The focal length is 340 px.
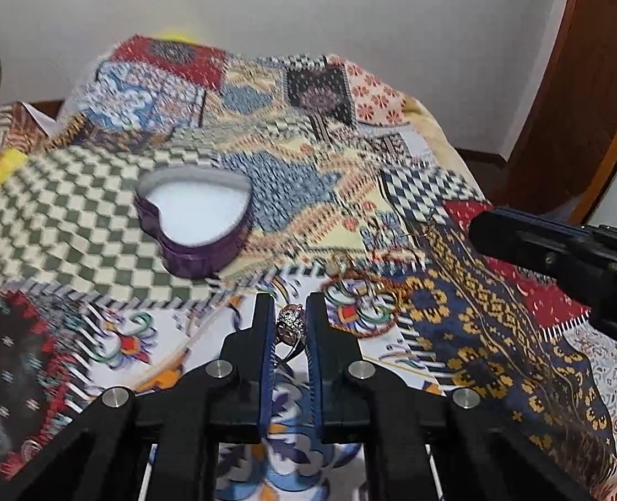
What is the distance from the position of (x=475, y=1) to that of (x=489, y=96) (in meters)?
0.617

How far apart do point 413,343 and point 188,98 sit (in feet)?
1.792

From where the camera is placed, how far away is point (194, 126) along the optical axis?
476 millimetres

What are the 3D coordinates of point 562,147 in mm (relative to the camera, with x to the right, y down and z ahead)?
(1463, -538, 1462)

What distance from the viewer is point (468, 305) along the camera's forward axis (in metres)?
0.228

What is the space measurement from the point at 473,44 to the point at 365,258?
71.79 inches

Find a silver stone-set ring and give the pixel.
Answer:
(290, 330)

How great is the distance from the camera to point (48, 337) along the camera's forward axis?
15.6 cm

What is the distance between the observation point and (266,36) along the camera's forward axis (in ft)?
4.033

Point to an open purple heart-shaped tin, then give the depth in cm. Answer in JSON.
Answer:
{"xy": [195, 222], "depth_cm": 24.3}

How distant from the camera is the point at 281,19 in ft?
3.893

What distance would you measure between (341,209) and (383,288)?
87 mm

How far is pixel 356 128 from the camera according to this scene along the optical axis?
658 mm

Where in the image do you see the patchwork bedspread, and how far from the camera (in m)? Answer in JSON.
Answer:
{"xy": [71, 228], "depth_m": 0.228}

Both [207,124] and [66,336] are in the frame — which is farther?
[207,124]

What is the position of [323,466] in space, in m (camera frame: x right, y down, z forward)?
(0.007, 0.091, 0.122)

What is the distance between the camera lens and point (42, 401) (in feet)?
0.431

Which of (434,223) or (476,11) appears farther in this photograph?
(476,11)

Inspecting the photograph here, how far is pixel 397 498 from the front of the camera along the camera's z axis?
0.155ft
